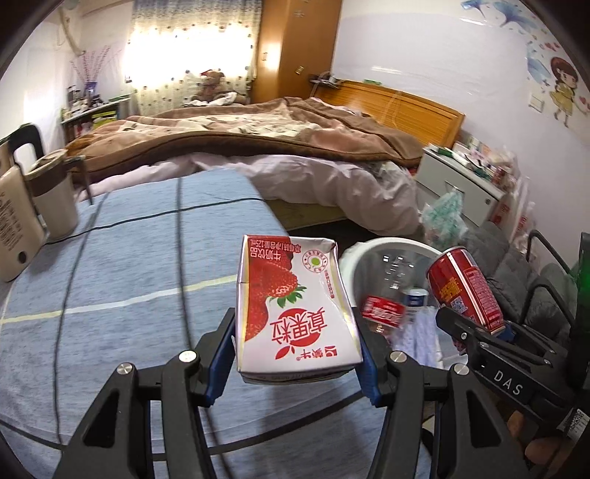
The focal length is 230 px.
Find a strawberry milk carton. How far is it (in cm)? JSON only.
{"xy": [295, 310], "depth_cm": 9.5}
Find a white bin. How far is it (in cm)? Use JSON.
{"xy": [391, 245], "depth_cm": 32.5}
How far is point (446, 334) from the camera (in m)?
0.299
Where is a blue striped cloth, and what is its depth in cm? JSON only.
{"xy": [129, 295], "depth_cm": 19.4}
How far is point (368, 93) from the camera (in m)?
1.335
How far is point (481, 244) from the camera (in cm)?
46.8
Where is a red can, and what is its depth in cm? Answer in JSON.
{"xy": [465, 287], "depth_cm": 14.2}
